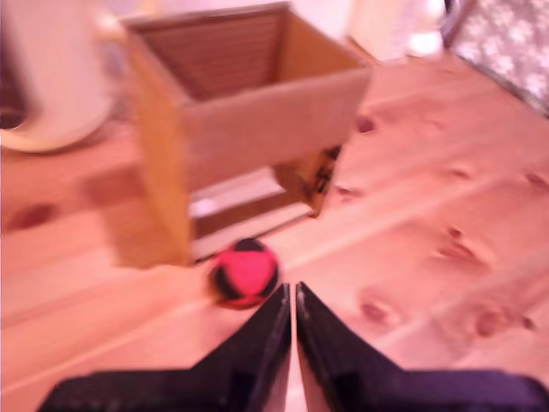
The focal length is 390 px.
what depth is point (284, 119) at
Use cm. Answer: 28.9 cm
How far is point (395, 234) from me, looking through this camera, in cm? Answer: 44.4 cm
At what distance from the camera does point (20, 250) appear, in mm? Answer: 365 mm
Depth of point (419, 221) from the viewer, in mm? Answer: 464 mm
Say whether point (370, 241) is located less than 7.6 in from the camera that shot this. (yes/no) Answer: no
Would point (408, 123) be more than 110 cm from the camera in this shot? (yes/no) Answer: no
